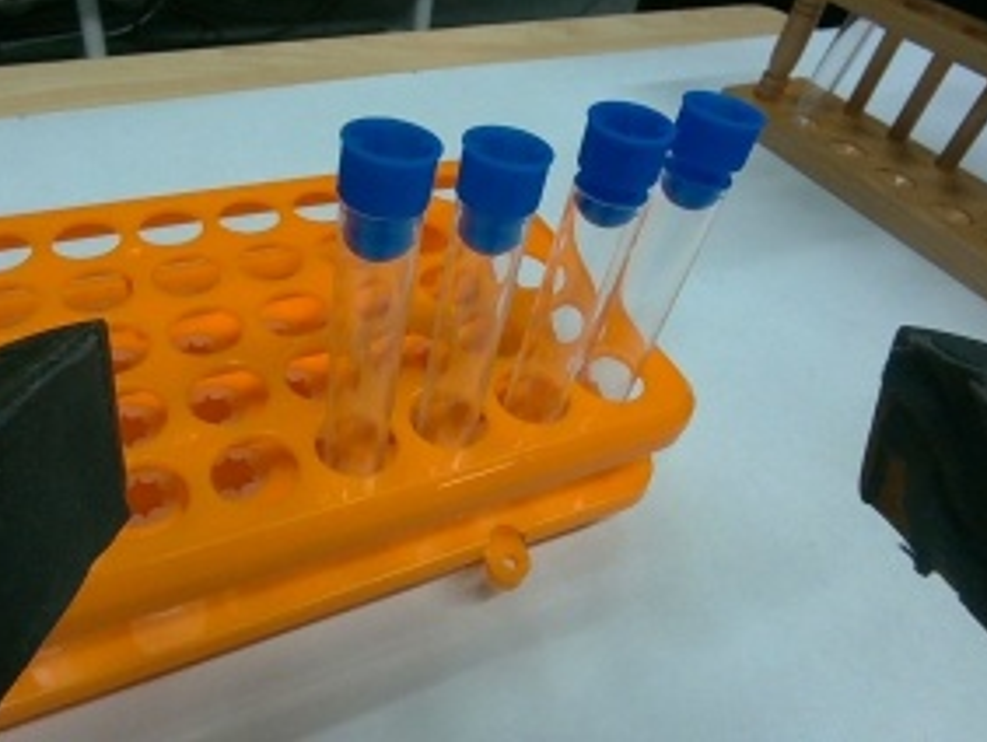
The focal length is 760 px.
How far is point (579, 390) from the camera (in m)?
0.185
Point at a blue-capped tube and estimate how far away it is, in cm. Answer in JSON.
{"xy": [390, 148], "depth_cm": 12.4}
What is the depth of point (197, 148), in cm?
33.7
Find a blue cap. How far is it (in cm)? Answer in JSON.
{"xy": [505, 155], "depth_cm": 13.4}
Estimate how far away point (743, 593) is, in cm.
20.5
